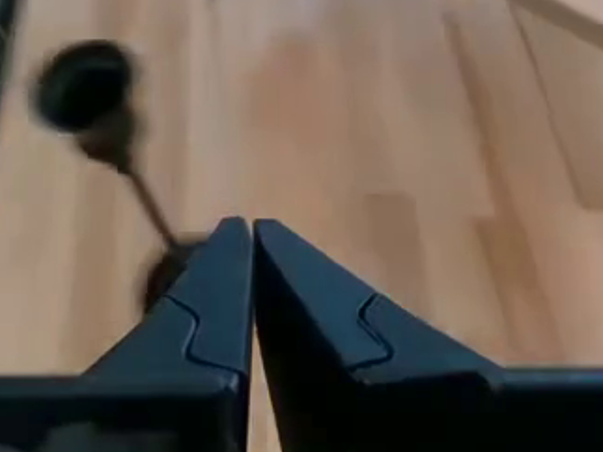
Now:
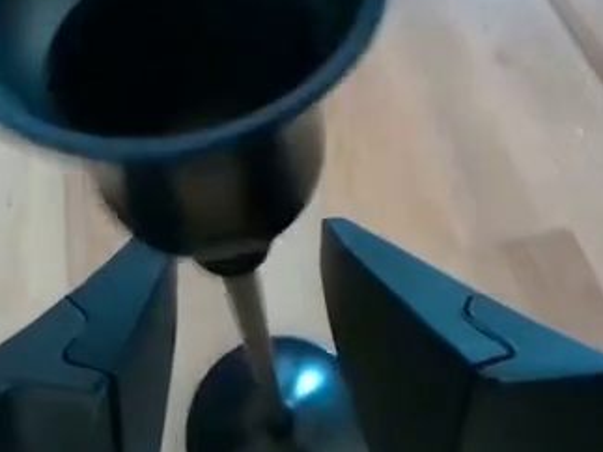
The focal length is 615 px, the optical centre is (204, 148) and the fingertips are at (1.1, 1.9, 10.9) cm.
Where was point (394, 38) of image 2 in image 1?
[332, 42]
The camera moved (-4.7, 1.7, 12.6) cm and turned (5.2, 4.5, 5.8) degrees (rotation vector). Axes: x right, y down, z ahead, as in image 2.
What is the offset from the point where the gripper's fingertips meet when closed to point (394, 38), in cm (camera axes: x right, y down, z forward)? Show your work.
Same point in image 1: (332, 42)
Lens distortion: small
With the camera's turn undone = (332, 42) rotated by (-5.2, -4.5, -5.8) degrees = (273, 90)
Parallax in x = 273 - 394 = -121 px
Pixels from centre = 273 - 204 = 69 px
Depth = (focal length · move right - pixels from centre · move ahead) / parallax = (615 · (-4.7) - 69 · 12.6) / (-121) = (-2890.5 - 869.4) / (-121) = -3759.9 / (-121) = 31.1 cm
Right of the camera = (x - centre x) · depth / focal length = (394 - 204) · 31.1 / 615 = 9.6 cm
Down from the camera = (y - centre y) · depth / focal length = (38 - 148) · 31.1 / 615 = -5.6 cm
Offset = (right, down, depth) - fingertips = (9.6, -5.6, 31.1) - (1.1, 1.9, 10.9) = (8.5, -7.5, 20.2) cm
Would closing now pinch that exact spot? no
